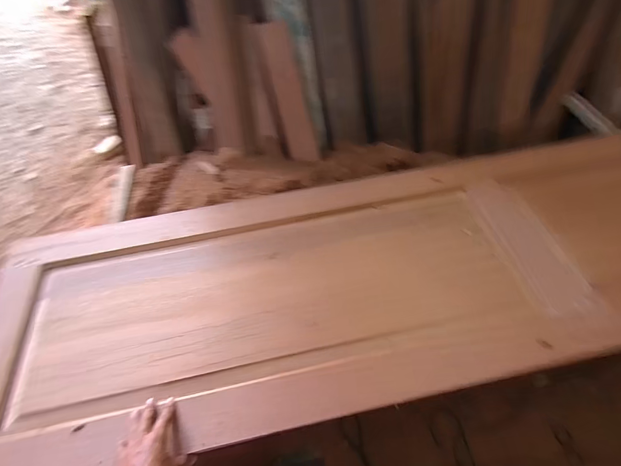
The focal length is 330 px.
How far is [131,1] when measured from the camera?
1082 millimetres

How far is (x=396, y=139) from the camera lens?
1.262m

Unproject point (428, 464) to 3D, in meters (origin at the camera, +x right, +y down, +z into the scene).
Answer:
(0.436, 0.857, 1.235)

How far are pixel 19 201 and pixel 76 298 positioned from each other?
59.08 inches

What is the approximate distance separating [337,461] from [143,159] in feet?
5.268

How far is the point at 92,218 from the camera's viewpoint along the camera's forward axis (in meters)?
1.684

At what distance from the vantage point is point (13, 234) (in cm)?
177.0

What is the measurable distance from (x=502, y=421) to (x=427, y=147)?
118.3cm

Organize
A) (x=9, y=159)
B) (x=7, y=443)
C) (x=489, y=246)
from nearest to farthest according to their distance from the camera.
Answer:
1. (x=7, y=443)
2. (x=489, y=246)
3. (x=9, y=159)

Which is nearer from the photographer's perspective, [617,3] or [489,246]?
[489,246]

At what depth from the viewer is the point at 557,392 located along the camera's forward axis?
1398mm

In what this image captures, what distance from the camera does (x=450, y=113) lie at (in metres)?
1.321

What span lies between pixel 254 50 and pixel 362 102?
16.18 inches

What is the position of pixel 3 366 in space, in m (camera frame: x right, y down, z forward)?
(-0.669, 0.291, 0.726)

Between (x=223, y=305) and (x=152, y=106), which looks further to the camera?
(x=152, y=106)

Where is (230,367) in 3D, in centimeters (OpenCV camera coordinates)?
(-17.0, 28.5, 70.6)

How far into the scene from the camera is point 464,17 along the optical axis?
1.182 m

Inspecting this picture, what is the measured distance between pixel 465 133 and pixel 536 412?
116.1 centimetres

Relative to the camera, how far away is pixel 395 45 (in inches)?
45.80

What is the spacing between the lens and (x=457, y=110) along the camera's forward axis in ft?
4.318

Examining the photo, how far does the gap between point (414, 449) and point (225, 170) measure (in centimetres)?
125.6

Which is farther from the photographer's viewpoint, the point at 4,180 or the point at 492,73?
the point at 4,180

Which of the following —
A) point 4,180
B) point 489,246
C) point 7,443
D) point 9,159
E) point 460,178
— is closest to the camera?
point 7,443
